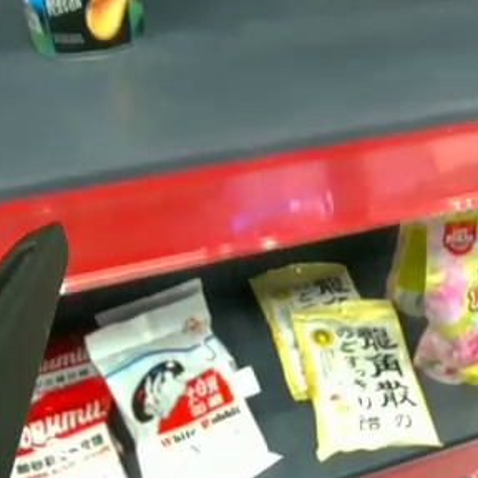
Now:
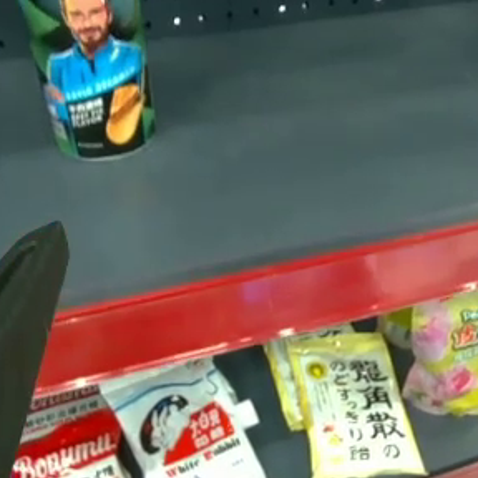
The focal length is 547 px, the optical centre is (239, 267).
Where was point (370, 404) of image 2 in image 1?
[380, 371]
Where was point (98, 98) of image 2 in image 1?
out of view
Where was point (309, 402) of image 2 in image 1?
[314, 370]
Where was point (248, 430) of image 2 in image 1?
[248, 399]
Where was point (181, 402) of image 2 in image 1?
[177, 368]
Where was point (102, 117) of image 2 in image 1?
[81, 2]
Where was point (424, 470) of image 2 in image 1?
[438, 441]
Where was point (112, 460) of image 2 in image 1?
[101, 428]
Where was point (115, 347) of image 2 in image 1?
[90, 247]
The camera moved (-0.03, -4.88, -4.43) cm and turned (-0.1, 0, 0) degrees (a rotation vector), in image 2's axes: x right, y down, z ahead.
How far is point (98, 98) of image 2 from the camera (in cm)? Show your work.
In image 1: out of view, so can't triangulate
Depth by eye: about 32.1 cm
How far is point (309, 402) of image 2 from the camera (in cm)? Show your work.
In image 1: (314, 370)
Lens distortion: small
Corrected for the turn = (314, 370) rotated by (0.1, 0, 0) degrees = (314, 369)
Disparity in y = 369 - 402 = -33 px
Pixels from centre = 369 - 267 = 102 px
Depth = (focal length * move down - pixels from centre * move ahead) / disparity = (547 * (-4.88) - 102 * (-4.43)) / (-33) = (-2669.36 - (-451.86)) / (-33) = -2217.5 / (-33) = 67.2 cm
